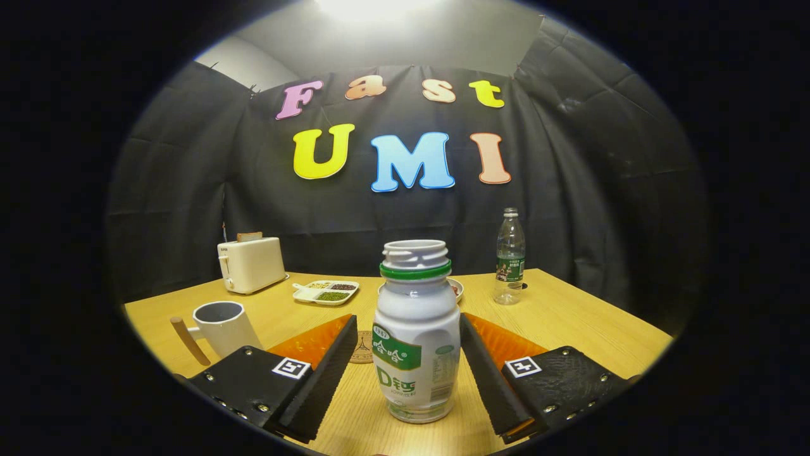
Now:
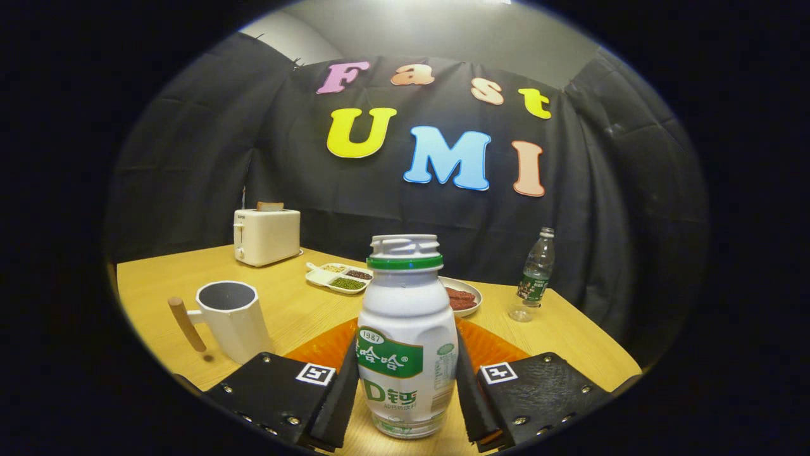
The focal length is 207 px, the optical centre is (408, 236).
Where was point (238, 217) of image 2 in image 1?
[222, 250]
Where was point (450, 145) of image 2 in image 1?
[411, 150]
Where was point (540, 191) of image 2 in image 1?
[506, 177]
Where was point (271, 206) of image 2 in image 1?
[251, 236]
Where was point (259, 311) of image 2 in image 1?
[248, 323]
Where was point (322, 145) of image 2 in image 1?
[289, 171]
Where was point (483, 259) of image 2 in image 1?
[464, 254]
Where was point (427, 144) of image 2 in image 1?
[388, 152]
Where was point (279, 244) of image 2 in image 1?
[264, 270]
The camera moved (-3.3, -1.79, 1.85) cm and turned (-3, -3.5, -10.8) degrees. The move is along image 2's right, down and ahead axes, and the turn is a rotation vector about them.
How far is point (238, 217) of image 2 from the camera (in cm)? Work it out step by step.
Same point in image 1: (222, 250)
Lens distortion: too large to triangulate
Depth by eye ≈ 41.7 cm
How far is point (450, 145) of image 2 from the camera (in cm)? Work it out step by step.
Same point in image 1: (411, 150)
Lens distortion: too large to triangulate
Depth by eye ≈ 68.1 cm
